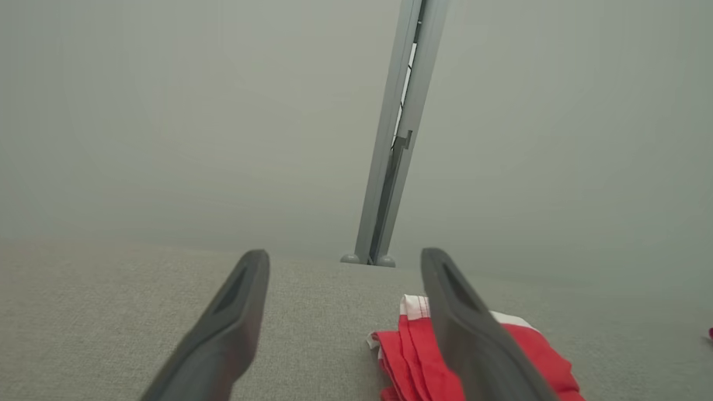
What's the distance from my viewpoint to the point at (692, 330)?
It's roughly 44.5 cm from the lens.
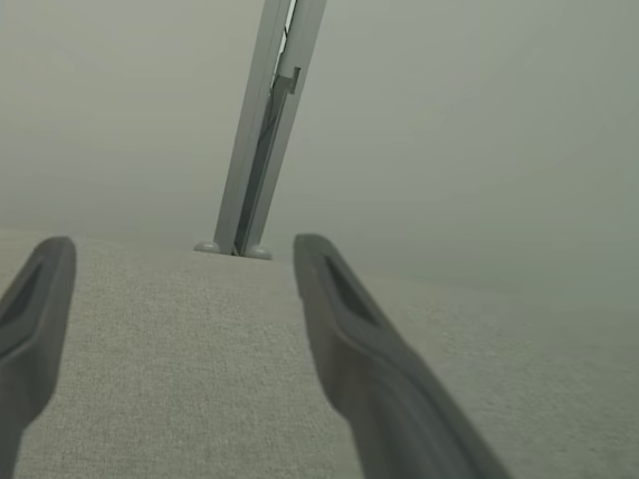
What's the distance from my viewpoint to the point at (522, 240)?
It's roughly 88.6 cm from the lens.
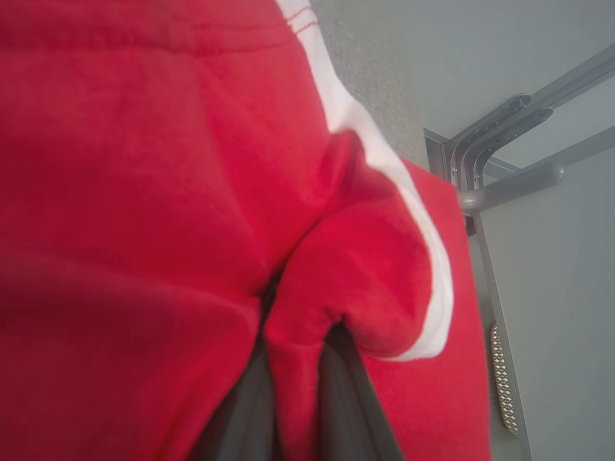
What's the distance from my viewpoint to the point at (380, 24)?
It's roughly 21.4 cm from the lens.
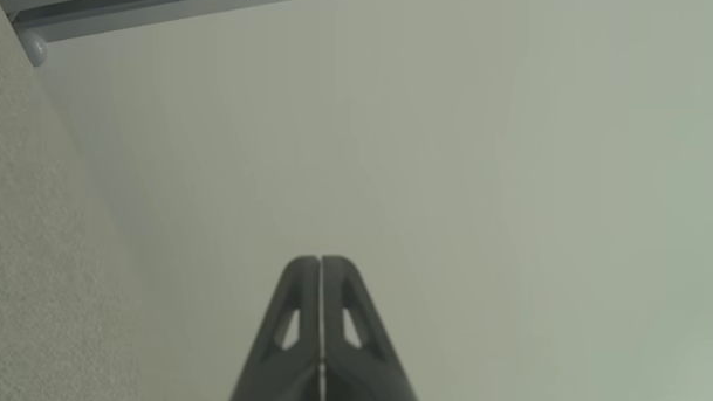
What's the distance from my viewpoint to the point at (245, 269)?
It's roughly 81.8 cm from the lens.
